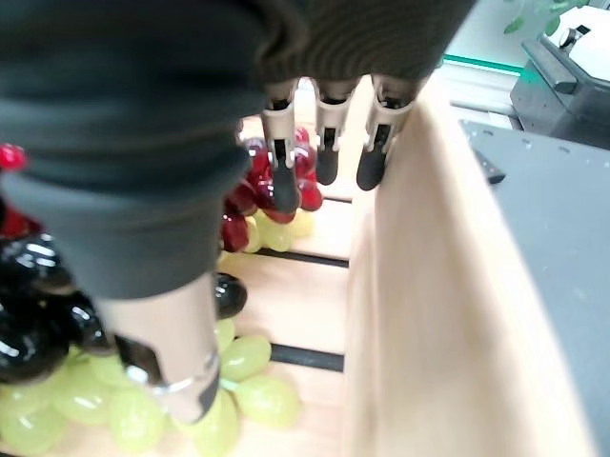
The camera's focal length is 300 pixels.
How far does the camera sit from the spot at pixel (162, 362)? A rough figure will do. 7 cm
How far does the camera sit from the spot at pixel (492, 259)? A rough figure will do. 7 cm
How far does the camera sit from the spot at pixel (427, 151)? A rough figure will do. 11 cm
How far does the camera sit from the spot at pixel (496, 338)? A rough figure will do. 6 cm
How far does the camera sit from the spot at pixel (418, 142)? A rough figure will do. 12 cm
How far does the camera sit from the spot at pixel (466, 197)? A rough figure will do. 9 cm
